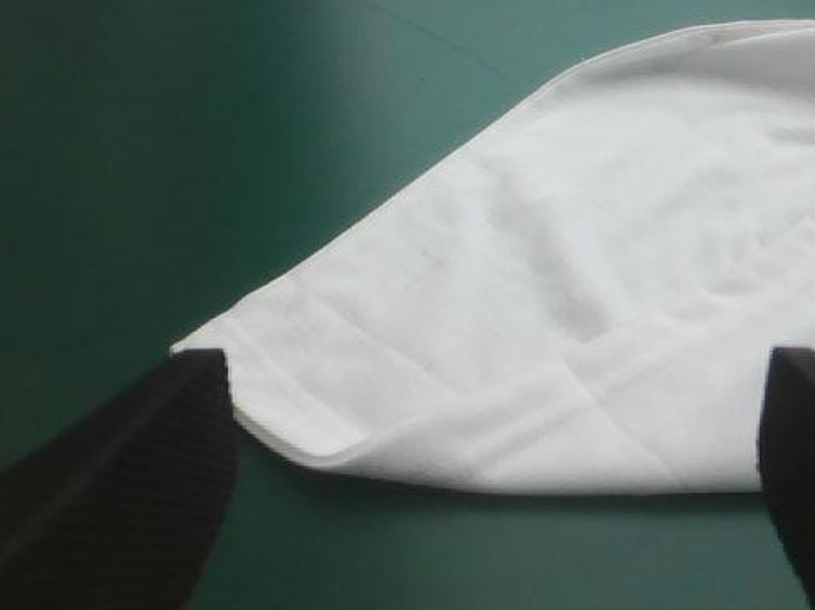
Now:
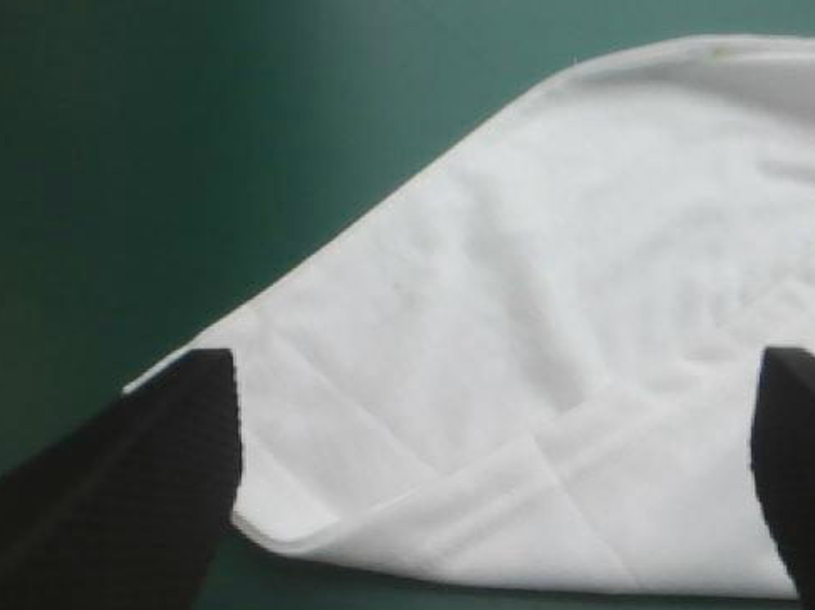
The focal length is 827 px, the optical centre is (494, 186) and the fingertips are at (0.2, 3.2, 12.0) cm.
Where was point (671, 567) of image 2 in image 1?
[712, 464]
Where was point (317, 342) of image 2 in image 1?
[353, 301]
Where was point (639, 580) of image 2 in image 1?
[680, 476]
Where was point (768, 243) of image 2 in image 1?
[783, 195]
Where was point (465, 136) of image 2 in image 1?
[483, 130]
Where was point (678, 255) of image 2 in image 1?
[696, 211]
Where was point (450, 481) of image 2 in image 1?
[484, 396]
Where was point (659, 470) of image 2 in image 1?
[692, 383]
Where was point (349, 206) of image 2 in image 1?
[374, 195]
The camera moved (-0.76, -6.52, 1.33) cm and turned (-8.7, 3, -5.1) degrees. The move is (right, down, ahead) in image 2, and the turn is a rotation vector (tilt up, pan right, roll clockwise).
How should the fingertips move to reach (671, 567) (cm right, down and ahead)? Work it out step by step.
Same point in image 1: (712, 464)
Lens distortion: small
With the camera's turn undone = (712, 464) rotated by (8.7, -3, 5.1) degrees = (640, 343)
Disparity in y = 343 − 567 = -224 px
Pixels from centre = 343 − 186 = 157 px
Depth = (focal length × move down − pixels from centre × move ahead) ÷ disparity = (827 × (-6.52) − 157 × 1.33) ÷ (-224) = (-5392.04 − 208.81) ÷ (-224) = -5600.85 ÷ (-224) = 25.0 cm
Right of the camera = (x − centre x) × depth ÷ focal length = (671 − 494) × 25.0 ÷ 827 = 5.4 cm
Down from the camera = (y − centre y) × depth ÷ focal length = (567 − 186) × 25.0 ÷ 827 = 11.5 cm
Offset = (right, down, depth) − fingertips = (5.4, 11.5, 25.0) − (0.2, 3.2, 12.0) = (5.2, 8.3, 13.0) cm
Is that point where the fingertips would close? no
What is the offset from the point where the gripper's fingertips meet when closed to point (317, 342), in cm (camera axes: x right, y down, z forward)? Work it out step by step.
Same point in image 1: (353, 301)
Lens distortion: small
With the camera's turn undone = (353, 301) rotated by (8.7, -3, 5.1) degrees = (305, 160)
Disparity in y = 160 − 342 = -182 px
Pixels from centre = 160 − 186 = -26 px
Depth = (focal length × move down − pixels from centre × move ahead) ÷ disparity = (827 × (-6.52) − (-26) × 1.33) ÷ (-182) = (-5392.04 − (-34.58)) ÷ (-182) = -5357.46 ÷ (-182) = 29.4 cm
Right of the camera = (x − centre x) × depth ÷ focal length = (317 − 494) × 29.4 ÷ 827 = -6.3 cm
Down from the camera = (y − centre y) × depth ÷ focal length = (342 − 186) × 29.4 ÷ 827 = 5.5 cm
Offset = (right, down, depth) − fingertips = (-6.3, 5.5, 29.4) − (0.2, 3.2, 12.0) = (-6.5, 2.3, 17.4) cm
Is that point where the fingertips would close? no
